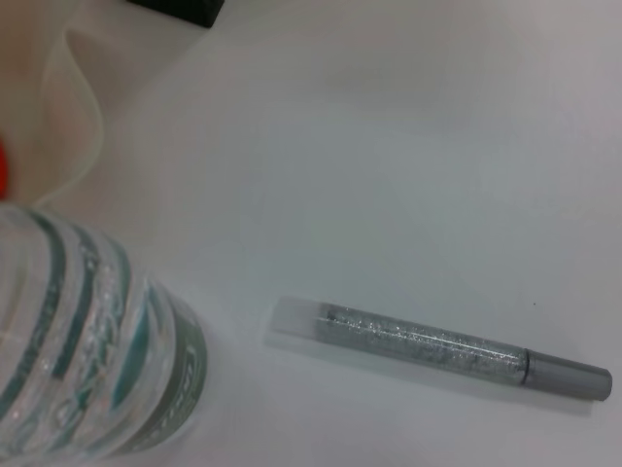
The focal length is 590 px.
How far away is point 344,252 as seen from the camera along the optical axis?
0.807 ft

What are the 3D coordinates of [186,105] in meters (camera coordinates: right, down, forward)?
(-0.053, -0.059, 0.267)

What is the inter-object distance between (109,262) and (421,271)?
143 millimetres

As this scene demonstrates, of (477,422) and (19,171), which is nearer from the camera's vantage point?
(477,422)

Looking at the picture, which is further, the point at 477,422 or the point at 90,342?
the point at 477,422

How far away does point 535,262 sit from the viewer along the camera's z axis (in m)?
0.24

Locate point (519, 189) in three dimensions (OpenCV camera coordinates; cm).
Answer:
(9.2, -2.0, 25.5)

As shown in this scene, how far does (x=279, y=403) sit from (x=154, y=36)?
0.576 feet

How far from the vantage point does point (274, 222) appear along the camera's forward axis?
0.25 m

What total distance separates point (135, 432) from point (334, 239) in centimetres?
12.1

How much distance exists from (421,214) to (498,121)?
5.7cm

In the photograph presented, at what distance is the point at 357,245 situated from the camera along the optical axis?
0.25m

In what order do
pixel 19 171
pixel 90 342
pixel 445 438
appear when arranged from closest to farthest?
pixel 90 342 < pixel 445 438 < pixel 19 171

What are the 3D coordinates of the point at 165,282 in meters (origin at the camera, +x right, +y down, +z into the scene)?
(-0.057, 0.019, 0.243)

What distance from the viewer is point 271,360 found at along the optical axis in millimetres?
232

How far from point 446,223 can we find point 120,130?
147 mm

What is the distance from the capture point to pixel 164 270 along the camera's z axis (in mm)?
244

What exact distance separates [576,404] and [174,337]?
158 mm

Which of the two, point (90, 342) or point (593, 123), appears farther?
point (593, 123)

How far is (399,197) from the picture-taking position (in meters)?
0.25

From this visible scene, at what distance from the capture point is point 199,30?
279 mm

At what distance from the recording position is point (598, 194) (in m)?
0.25

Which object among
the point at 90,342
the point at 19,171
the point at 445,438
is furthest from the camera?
the point at 19,171
